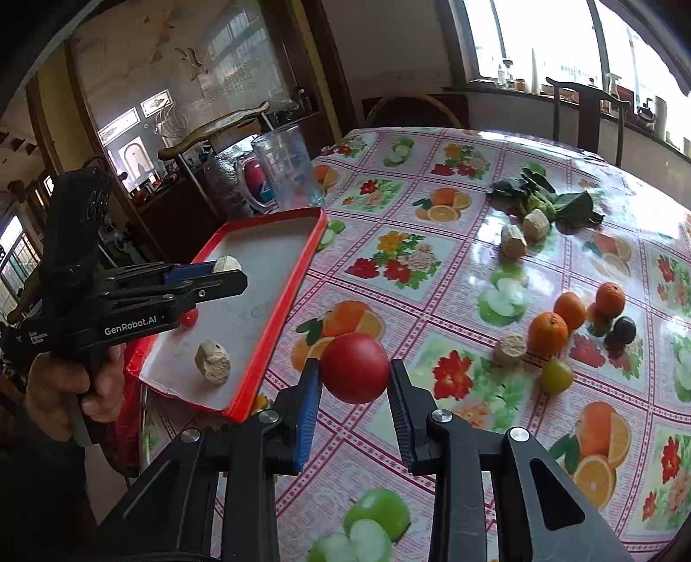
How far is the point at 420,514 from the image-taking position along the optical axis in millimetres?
125

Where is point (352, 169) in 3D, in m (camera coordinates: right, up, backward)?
(0.000, 0.245, -0.468)

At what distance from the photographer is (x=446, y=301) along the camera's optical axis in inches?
9.45

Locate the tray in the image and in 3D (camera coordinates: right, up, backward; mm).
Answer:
(298,268), at (-59, 31, -287)

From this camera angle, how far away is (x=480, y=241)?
0.283 metres

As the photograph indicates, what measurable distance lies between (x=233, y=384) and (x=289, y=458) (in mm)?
196

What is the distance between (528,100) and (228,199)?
153.0 cm

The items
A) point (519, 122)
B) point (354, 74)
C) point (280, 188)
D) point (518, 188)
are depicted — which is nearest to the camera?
point (518, 188)

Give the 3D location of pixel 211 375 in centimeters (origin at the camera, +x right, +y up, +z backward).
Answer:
(-13.3, -7.4, -21.7)

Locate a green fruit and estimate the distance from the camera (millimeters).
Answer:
[556, 375], 145 millimeters

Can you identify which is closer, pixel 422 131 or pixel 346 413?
pixel 346 413

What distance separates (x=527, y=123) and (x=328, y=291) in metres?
1.520

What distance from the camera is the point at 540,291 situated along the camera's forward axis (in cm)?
21.7

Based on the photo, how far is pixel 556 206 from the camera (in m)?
0.271

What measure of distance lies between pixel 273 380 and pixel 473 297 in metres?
0.202

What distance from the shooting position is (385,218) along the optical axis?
0.361m

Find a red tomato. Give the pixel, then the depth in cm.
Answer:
(355,368), 10.4 cm

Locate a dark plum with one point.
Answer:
(624, 330)

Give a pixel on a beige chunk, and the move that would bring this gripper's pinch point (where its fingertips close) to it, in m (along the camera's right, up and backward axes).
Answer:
(511, 349), offset (0.119, -0.003, -0.044)

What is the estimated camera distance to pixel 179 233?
1081 millimetres

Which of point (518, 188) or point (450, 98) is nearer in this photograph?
point (518, 188)

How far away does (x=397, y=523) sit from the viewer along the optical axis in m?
0.124
